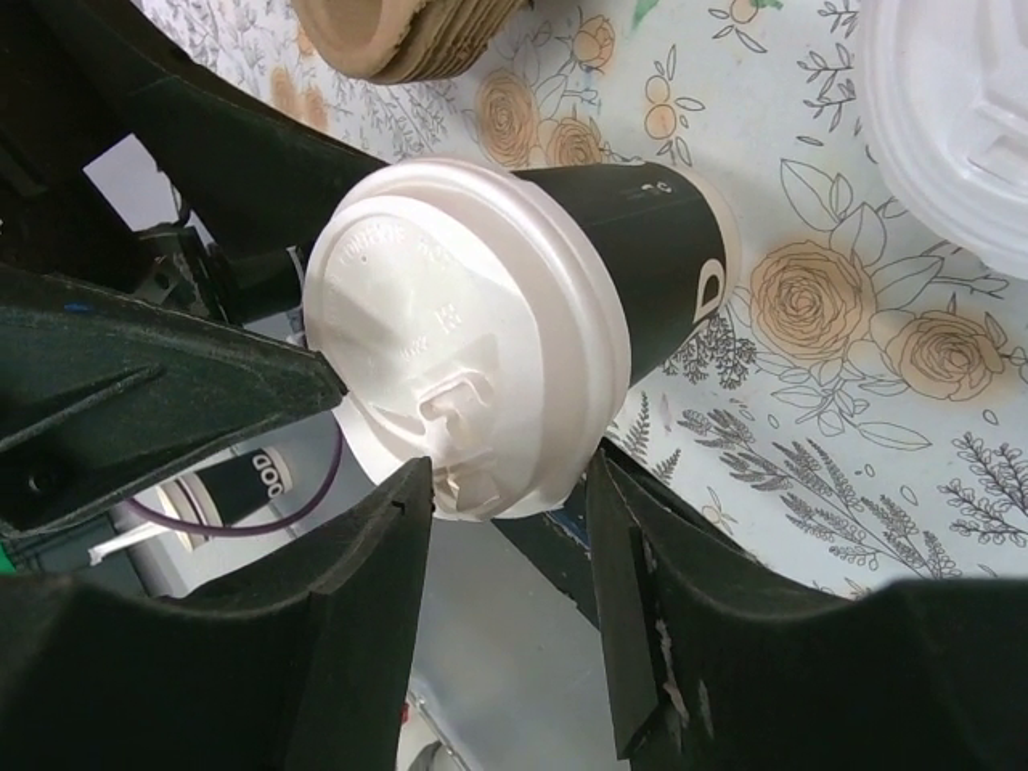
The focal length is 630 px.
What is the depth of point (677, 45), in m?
0.20
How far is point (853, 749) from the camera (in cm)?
4.0
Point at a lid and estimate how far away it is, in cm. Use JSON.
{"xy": [461, 309], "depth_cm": 13.4}
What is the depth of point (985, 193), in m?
0.11
